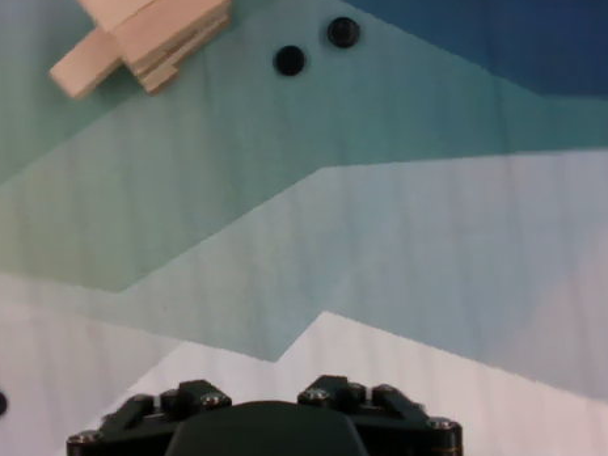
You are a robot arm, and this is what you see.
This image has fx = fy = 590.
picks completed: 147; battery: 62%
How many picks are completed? 147 picks
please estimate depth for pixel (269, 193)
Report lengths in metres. 0.445
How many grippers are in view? Just one
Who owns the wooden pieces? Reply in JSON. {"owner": null, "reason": "can't tell from the photo"}
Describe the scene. A black gripper reaches in from the bottom edge over a flat surface with angular patches of blue, green, grey and white. Light wooden pieces lie together at the top left. Small round black objects sit near the top, and another dark one is partly visible at the left edge.
